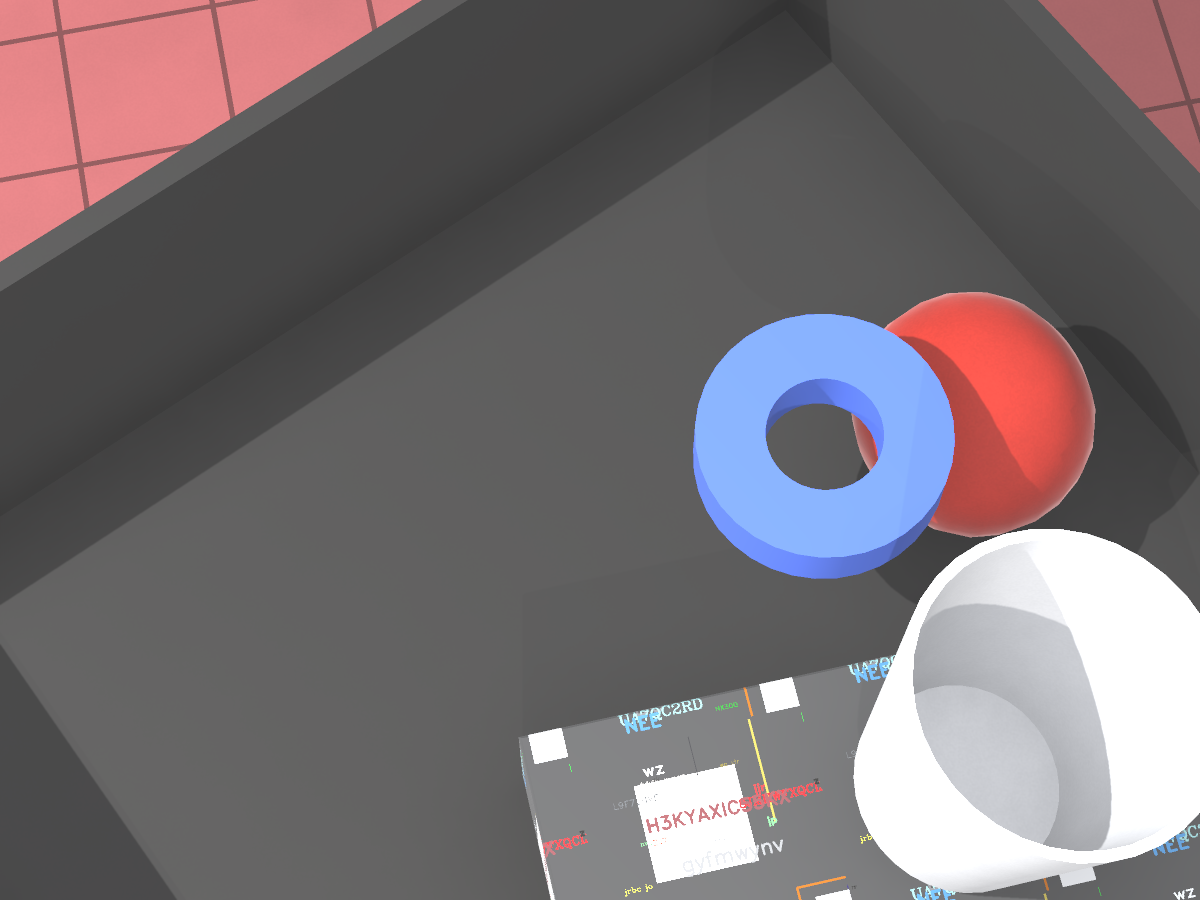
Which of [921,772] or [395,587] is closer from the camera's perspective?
[921,772]

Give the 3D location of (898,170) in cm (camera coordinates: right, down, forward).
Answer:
(9.4, -8.8, 90.5)

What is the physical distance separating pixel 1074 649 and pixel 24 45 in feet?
1.307

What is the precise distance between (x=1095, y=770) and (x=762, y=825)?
91 mm

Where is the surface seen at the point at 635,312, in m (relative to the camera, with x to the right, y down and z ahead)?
(0.011, -0.042, 0.886)

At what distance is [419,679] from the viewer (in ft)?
2.751

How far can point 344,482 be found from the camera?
2.833ft

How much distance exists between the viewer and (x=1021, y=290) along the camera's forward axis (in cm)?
88.8

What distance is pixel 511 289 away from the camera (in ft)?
2.917

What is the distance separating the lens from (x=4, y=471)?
2.754ft

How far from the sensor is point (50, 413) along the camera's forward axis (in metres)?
0.829

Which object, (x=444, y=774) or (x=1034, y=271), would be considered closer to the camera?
(x=444, y=774)

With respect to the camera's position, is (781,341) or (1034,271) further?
(1034,271)

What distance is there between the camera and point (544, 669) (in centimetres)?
84.0

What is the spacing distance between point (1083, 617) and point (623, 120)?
0.252 meters

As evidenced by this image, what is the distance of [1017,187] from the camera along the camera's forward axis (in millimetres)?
856

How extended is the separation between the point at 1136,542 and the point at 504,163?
223 mm
